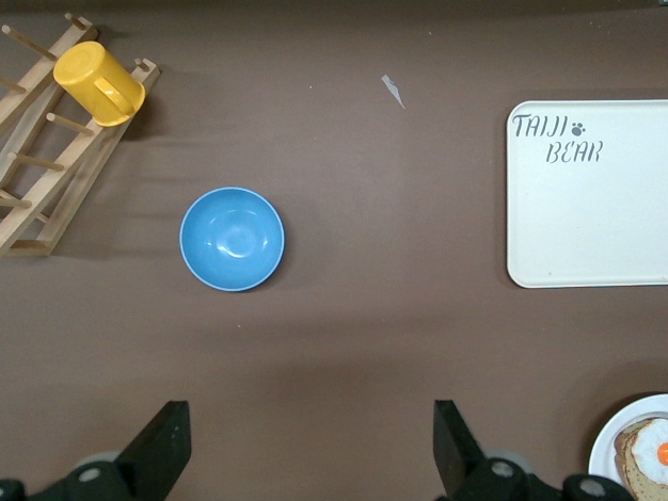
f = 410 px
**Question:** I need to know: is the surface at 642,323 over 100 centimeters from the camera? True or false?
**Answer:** False.

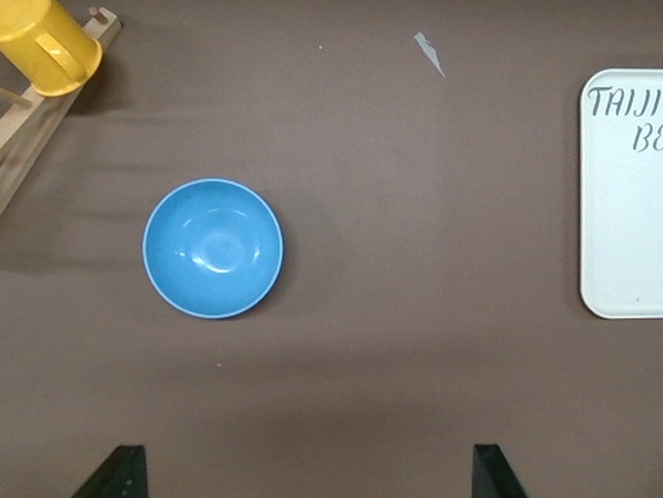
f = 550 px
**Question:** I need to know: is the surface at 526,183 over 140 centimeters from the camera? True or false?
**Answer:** False.

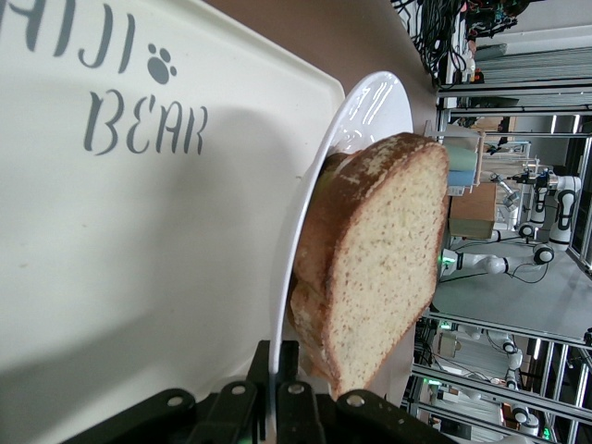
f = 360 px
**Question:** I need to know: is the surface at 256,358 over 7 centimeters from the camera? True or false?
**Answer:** True.

